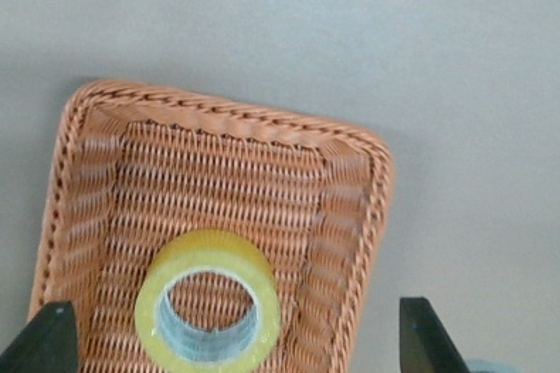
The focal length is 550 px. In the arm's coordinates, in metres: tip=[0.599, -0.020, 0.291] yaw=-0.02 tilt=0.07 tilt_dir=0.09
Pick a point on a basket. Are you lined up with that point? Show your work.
Basket: at (155, 163)
Where the gripper would land: (233, 144)
Offset right in the picture ≈ -0.064 m
Offset up in the picture ≈ -0.014 m
Picture right, in the arm's axes = (cos(yaw), sin(yaw)) = (cos(-0.02), sin(-0.02)) = (1.000, -0.020)
Picture up, in the arm's axes = (-sin(yaw), cos(yaw)) = (0.020, 1.000)
Move = offset right × picture right + offset up × picture up = -0.064 × (1.000, -0.020) + (-0.014) × (0.020, 1.000) = (-0.064, -0.013) m
New position = tip + move = (0.599, -0.020) + (-0.064, -0.013) = (0.535, -0.033) m
Distance to move = √((-0.064)² + (-0.013)²) = 0.065 m
Lined up (within 0.02 m)? 0.065 ≥ 0.02, so no
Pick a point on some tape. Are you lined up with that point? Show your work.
Tape: at (219, 355)
Where the gripper would land: (233, 144)
Offset right in the picture ≈ -0.015 m
Offset up in the picture ≈ -0.164 m
Picture right, in the arm's axes = (cos(yaw), sin(yaw)) = (cos(-0.02), sin(-0.02)) = (1.000, -0.020)
Picture up, in the arm's axes = (-sin(yaw), cos(yaw)) = (0.020, 1.000)
Move = offset right × picture right + offset up × picture up = -0.015 × (1.000, -0.020) + (-0.164) × (0.020, 1.000) = (-0.018, -0.164) m
New position = tip + move = (0.599, -0.020) + (-0.018, -0.164) = (0.581, -0.184) m
Distance to move = √((-0.018)² + (-0.164)²) = 0.165 m
Lined up (within 0.02 m)? 0.165 ≥ 0.02, so no
